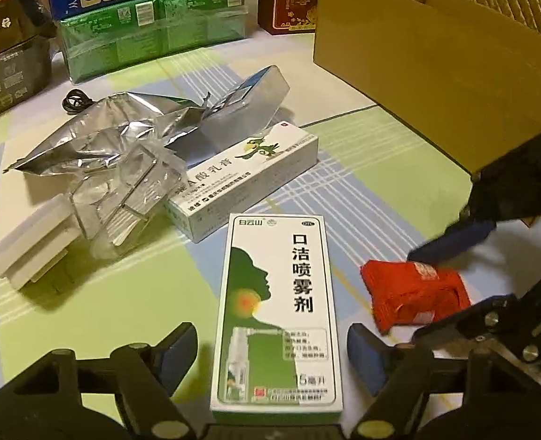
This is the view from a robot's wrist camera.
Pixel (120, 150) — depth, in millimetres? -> 261 millimetres or so.
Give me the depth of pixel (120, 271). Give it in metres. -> 0.209 metres, roughly.
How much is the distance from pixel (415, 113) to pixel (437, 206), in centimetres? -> I'd say 11.6 centimetres.
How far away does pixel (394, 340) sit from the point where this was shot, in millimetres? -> Roughly 181 millimetres.
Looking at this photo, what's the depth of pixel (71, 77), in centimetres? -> The camera is 38.5 centimetres from pixel (71, 77).
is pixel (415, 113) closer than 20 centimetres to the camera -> No
